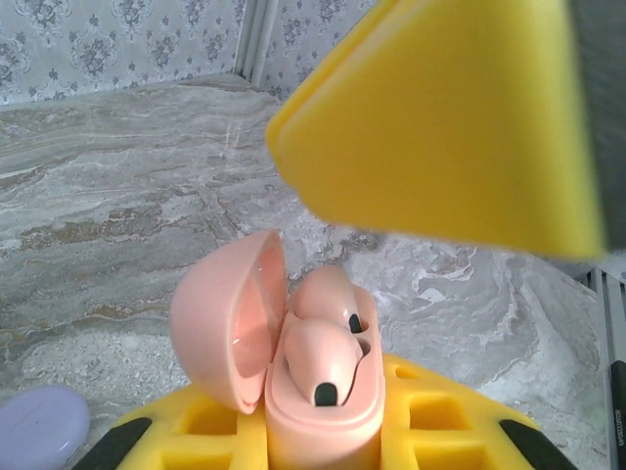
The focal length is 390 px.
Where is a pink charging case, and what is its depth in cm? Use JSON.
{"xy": [323, 431], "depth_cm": 5.7}
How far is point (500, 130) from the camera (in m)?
0.039
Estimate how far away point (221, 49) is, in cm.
71.4
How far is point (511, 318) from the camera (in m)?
0.447
